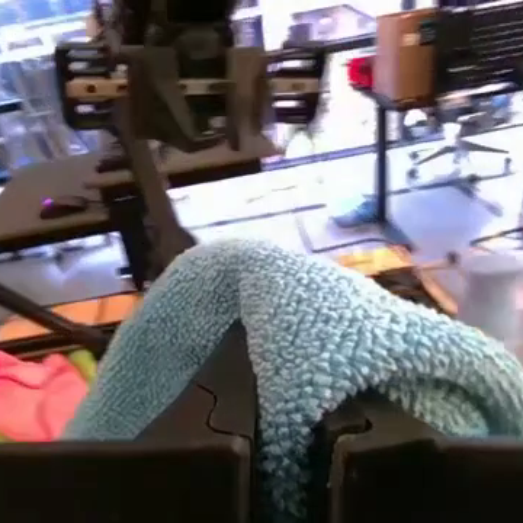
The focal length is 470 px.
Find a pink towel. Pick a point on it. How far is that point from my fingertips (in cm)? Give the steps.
Where the fingertips would meet: pixel (268, 341), depth ≈ 10.9 cm
Pink towel: pixel (25, 398), depth ≈ 62.2 cm
Forward = object depth - fingertip depth = 62.2 - 10.9 = 51.3 cm
Right of the fingertips ≈ -27.3 cm
Down from the fingertips ≈ 16.4 cm
Straight-line distance = sqrt(forward^2 + right^2 + down^2) = sqrt(51.3^2 + (-27.3)^2 + 16.4^2) = 60.4 cm
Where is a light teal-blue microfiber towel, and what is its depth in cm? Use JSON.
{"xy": [345, 340], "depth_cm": 7.4}
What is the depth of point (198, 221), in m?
3.177
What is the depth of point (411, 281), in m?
0.770
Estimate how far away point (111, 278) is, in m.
2.725
